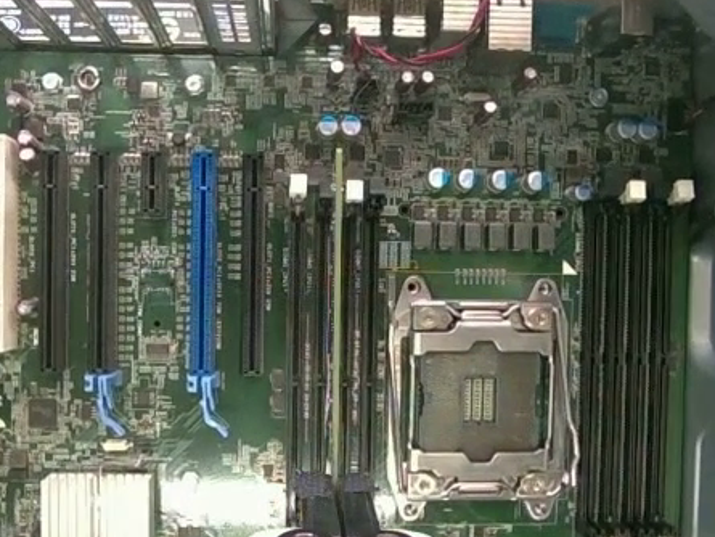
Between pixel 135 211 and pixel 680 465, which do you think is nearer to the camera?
pixel 135 211

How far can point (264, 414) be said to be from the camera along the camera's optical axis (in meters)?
0.262

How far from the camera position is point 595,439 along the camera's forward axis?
27.6 centimetres

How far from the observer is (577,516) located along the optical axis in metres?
0.273

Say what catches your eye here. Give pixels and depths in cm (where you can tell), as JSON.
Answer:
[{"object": "CPU socket", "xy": [487, 383], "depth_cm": 27.0}, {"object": "ram", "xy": [338, 304]}]

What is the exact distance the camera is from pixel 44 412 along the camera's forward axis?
25.2 cm

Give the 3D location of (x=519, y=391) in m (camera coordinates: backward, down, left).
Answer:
(-0.272, 0.052, -0.068)

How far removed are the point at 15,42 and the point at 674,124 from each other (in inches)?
10.99

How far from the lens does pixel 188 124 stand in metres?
0.262

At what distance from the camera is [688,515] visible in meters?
0.278

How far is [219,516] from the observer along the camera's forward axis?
0.259 meters

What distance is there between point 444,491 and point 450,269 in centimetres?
9.3

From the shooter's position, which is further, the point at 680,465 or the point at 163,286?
the point at 680,465

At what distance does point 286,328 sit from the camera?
263mm

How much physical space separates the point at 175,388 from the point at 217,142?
0.342 feet

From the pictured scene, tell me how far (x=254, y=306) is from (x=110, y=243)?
0.213ft

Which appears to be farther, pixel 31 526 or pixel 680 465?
pixel 680 465

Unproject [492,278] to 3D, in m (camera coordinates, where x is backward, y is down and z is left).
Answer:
(-0.274, 0.005, -0.057)
